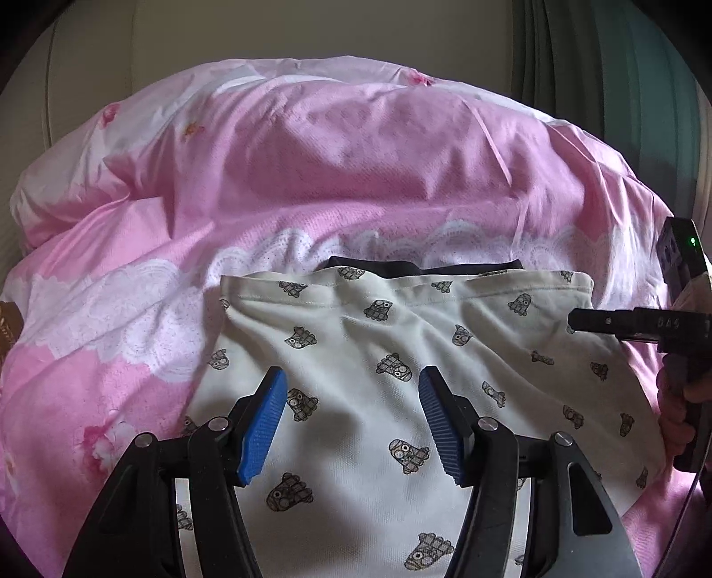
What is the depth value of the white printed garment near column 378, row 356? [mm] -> 165 mm
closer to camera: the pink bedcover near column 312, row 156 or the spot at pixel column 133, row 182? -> the pink bedcover near column 312, row 156
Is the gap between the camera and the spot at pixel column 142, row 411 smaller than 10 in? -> yes
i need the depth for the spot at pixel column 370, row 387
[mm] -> 151 mm
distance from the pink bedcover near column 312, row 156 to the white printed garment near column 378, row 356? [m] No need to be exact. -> 0.21 m
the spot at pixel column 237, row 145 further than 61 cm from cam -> no
